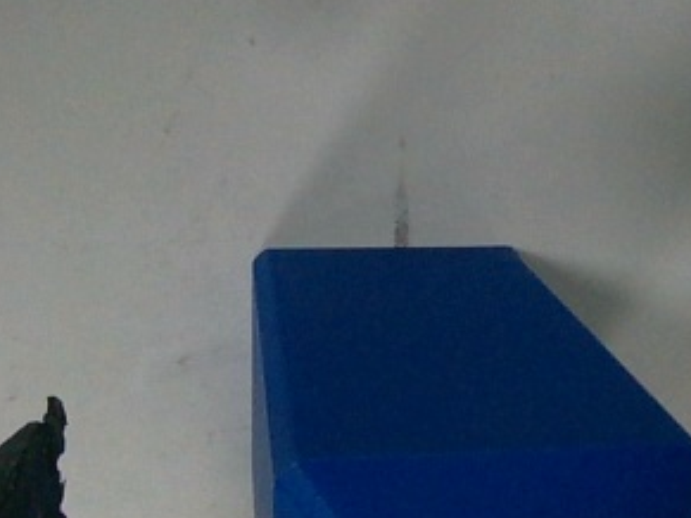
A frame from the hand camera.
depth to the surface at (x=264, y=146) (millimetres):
149
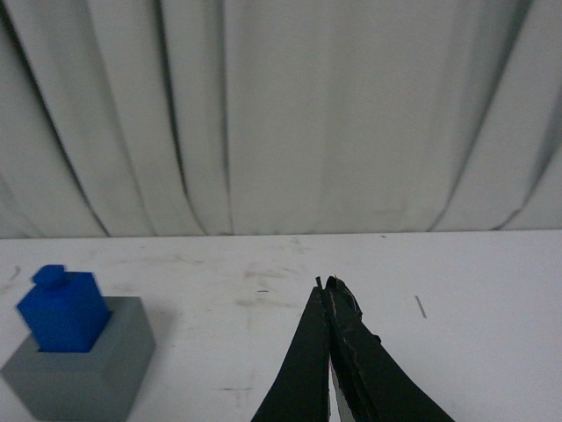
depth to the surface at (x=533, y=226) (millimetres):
565
